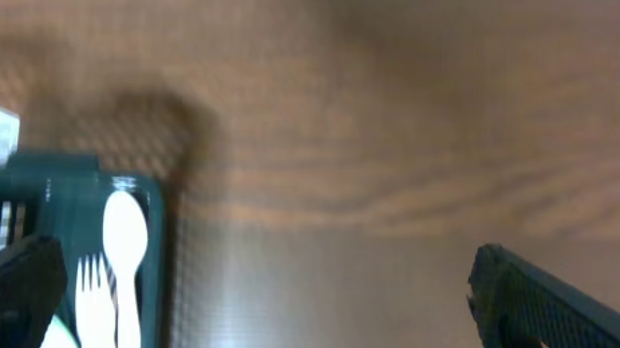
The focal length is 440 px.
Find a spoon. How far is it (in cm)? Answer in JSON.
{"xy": [126, 232], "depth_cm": 31.4}
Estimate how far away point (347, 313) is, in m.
0.32
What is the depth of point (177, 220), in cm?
33.0
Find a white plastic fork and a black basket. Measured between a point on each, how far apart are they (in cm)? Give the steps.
White plastic fork: pixel (94, 301), depth ≈ 30.1 cm
Black basket: pixel (40, 196), depth ≈ 32.5 cm
Gap in the image plane ≈ 8.5 cm
Depth gap = 32.5 − 30.1 = 2.4 cm
Straight-line distance = √(gap in the image plane² + depth gap²) = √(8.5² + 2.4²) = 8.8 cm
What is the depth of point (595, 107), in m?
0.34
